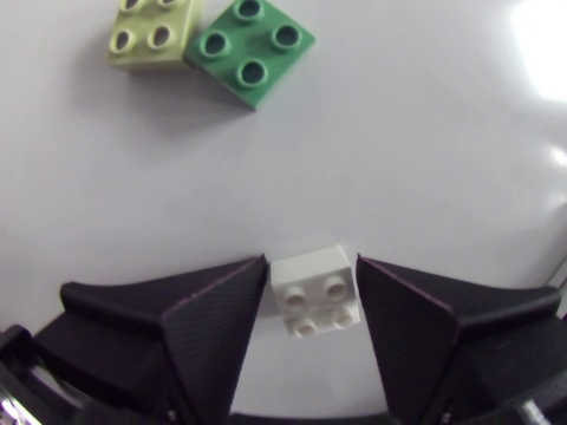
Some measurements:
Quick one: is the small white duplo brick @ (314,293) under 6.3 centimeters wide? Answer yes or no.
Yes.
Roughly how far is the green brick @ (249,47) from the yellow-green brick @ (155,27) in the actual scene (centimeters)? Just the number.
3.5
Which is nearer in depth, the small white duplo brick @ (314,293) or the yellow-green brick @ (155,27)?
yellow-green brick
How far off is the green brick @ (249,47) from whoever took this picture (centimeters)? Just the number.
7.5
